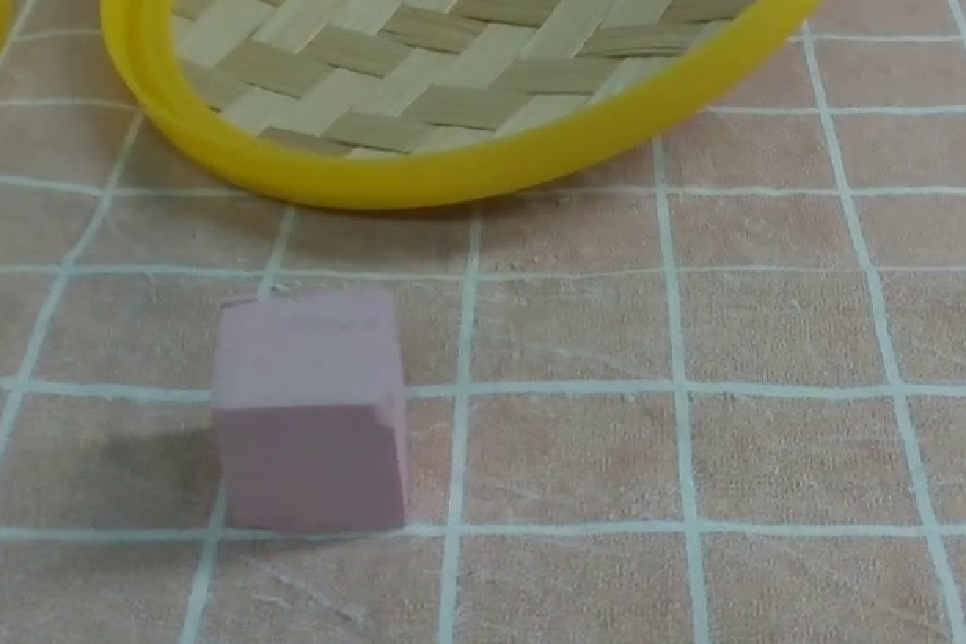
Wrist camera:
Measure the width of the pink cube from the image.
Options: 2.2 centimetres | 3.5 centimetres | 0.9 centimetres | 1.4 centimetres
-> 3.5 centimetres
